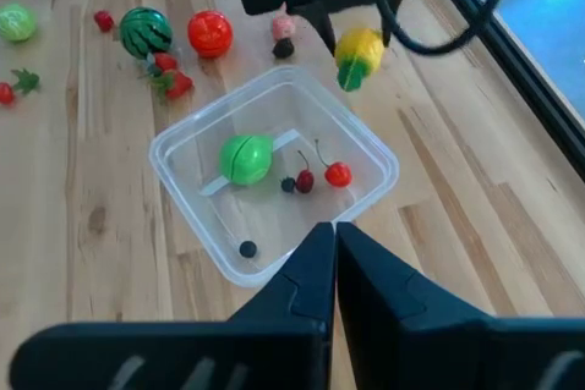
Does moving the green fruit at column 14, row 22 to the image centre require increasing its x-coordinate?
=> yes
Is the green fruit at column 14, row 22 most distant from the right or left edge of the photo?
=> right
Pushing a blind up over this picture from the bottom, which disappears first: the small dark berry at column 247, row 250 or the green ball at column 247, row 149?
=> the small dark berry
